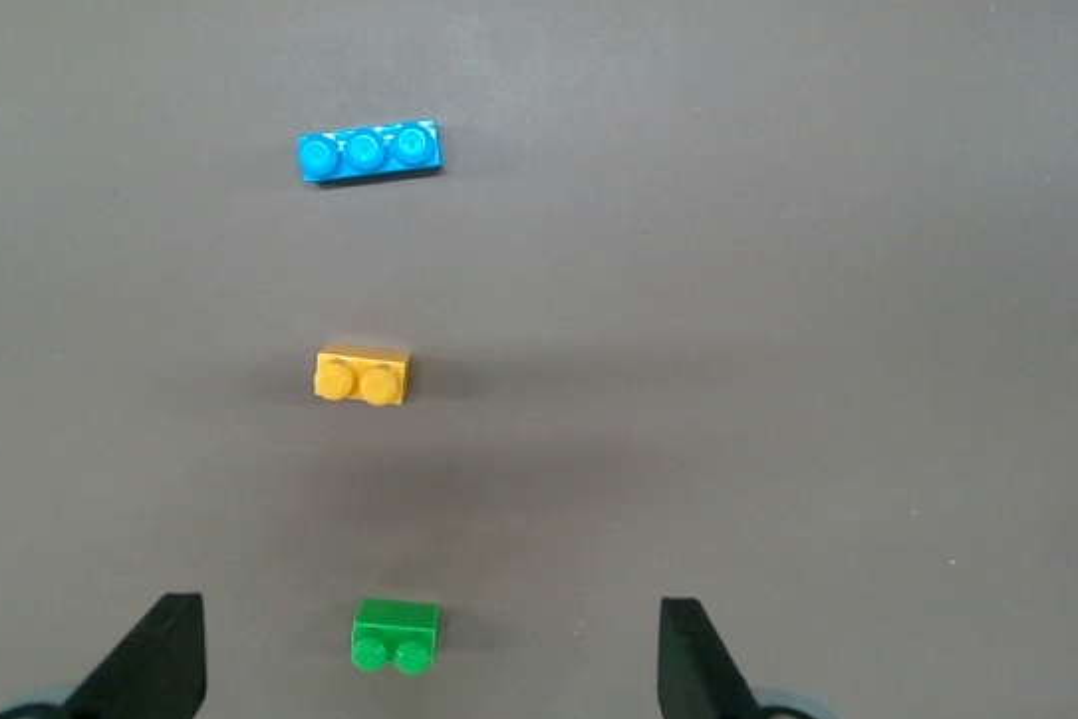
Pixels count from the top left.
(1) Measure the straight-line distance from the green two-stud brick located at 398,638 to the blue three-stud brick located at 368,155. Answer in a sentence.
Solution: The green two-stud brick located at 398,638 and the blue three-stud brick located at 368,155 are 353 millimetres apart.
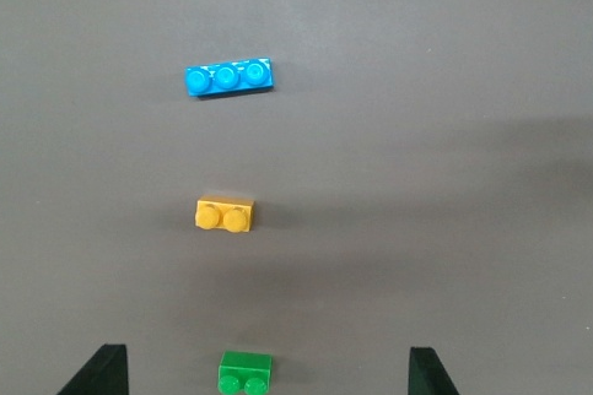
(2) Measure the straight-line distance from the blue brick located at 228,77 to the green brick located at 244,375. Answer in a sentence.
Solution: The blue brick located at 228,77 and the green brick located at 244,375 are 355 millimetres apart.
